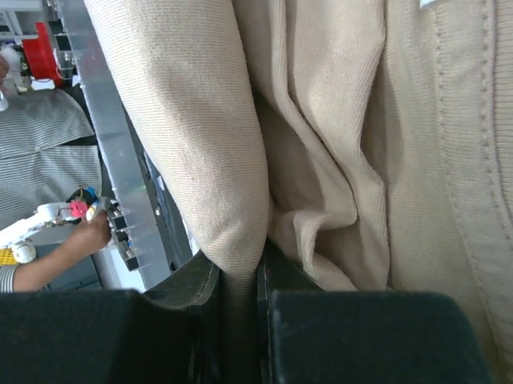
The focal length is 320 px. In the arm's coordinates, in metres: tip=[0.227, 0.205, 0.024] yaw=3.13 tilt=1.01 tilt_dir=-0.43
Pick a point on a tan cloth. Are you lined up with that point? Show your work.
Tan cloth: pixel (383, 102)
Spot straight below the gripper: (274, 222)
Offset right in the picture ≈ 0.049 m
Offset up in the picture ≈ 0.070 m
Picture right, in the arm's axes = (cos(yaw), sin(yaw)) = (cos(3.13), sin(3.13)) = (-1.000, 0.012)
Picture up, in the arm's axes = (-sin(yaw), cos(yaw)) = (-0.012, -1.000)
Move = offset right * picture right + offset up * picture up = 0.049 * (-1.000, 0.012) + 0.070 * (-0.012, -1.000) = (-0.050, -0.069) m
Goal = tip + move = (0.227, 0.205) + (-0.050, -0.069) = (0.177, 0.136) m
Length of the move = sqrt((-0.050)^2 + (-0.069)^2) = 0.085 m
Lined up (within 0.02 m)? 0.085 >= 0.02, so no
